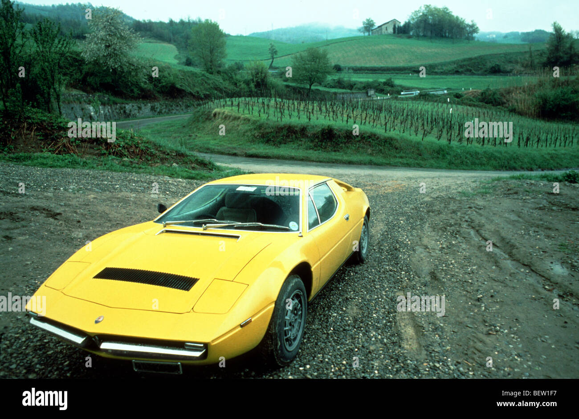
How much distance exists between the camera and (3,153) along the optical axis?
38.4 feet

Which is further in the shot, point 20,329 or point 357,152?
point 357,152

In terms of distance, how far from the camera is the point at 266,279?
273 centimetres

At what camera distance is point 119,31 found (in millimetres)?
43188

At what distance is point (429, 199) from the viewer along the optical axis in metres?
11.0

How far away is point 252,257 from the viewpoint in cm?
295

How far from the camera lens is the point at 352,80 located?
66.4 m

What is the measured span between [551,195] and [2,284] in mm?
11462

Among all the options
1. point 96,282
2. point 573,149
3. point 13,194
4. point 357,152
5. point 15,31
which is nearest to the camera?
point 96,282

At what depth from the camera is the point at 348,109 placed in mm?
33469

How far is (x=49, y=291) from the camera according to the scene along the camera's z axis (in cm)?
283

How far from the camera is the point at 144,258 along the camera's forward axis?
3.03 metres

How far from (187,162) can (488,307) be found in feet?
42.9

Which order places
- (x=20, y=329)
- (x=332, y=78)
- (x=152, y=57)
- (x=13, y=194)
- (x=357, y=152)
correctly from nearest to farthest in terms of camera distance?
(x=20, y=329)
(x=13, y=194)
(x=357, y=152)
(x=152, y=57)
(x=332, y=78)

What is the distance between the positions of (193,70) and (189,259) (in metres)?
63.8

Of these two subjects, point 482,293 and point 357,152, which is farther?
point 357,152

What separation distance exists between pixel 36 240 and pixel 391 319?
16.9 feet

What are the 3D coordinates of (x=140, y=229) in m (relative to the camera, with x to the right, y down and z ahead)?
(-1.54, 0.20, 3.76)

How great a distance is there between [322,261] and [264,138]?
2411 centimetres

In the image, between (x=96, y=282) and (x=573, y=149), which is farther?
(x=573, y=149)

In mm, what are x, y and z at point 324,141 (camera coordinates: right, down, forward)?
(2427, -4792, 25625)

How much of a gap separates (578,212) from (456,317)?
588 cm
